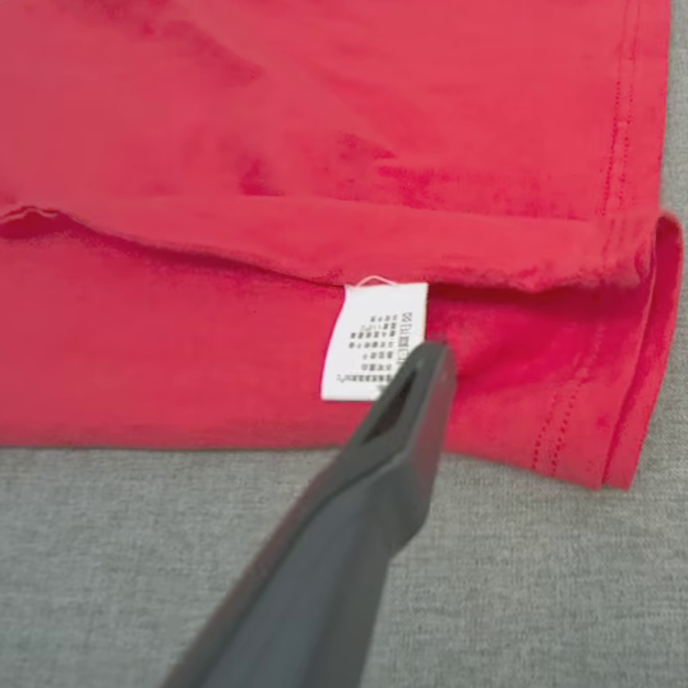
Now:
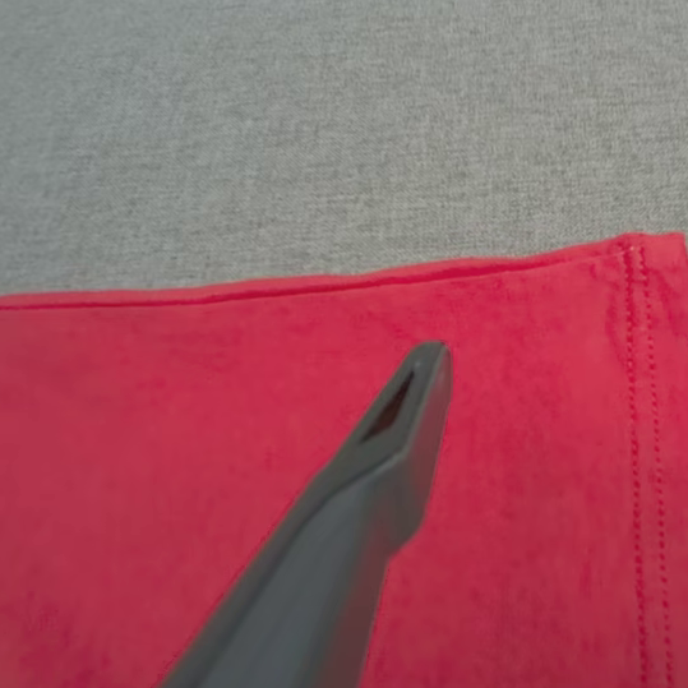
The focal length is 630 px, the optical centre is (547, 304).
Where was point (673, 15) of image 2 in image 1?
out of view
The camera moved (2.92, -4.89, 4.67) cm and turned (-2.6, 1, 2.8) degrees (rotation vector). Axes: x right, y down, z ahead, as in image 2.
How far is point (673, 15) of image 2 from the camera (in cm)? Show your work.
Same point in image 1: out of view, so can't triangulate
Estimated depth ≈ 20.6 cm
